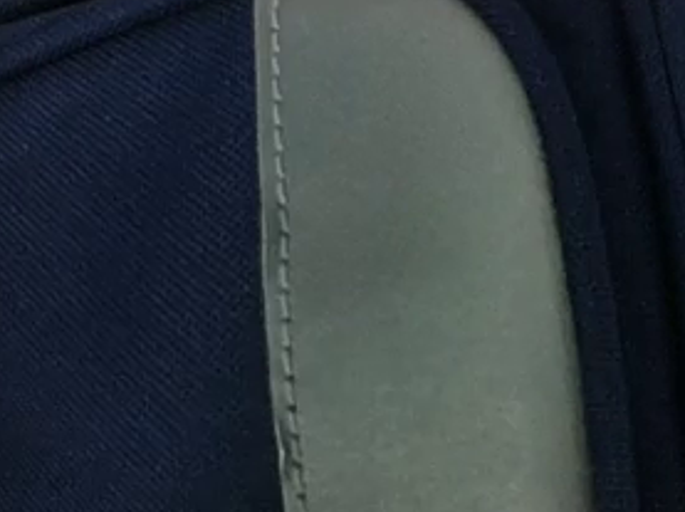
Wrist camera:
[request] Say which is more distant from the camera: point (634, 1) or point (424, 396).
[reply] Point (634, 1)
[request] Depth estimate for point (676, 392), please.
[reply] 0.090 meters
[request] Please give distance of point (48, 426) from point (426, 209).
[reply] 0.055 meters
